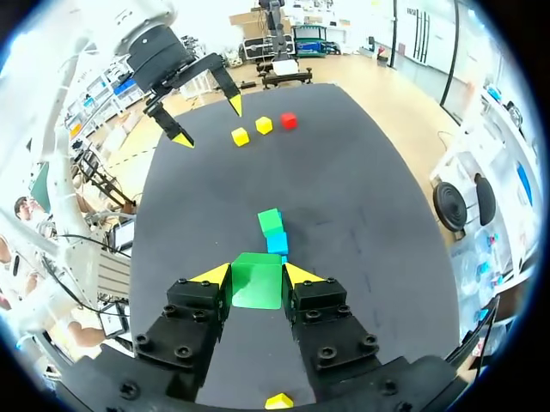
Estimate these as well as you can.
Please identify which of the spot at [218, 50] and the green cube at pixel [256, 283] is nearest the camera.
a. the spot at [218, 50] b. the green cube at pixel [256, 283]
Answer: b
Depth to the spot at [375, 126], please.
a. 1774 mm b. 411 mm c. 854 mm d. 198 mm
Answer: b
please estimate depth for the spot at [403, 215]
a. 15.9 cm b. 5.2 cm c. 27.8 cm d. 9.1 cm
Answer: c
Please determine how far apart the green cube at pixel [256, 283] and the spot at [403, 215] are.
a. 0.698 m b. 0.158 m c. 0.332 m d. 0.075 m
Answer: c
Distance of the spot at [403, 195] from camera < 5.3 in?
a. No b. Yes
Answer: a
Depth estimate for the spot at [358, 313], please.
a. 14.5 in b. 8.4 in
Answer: b
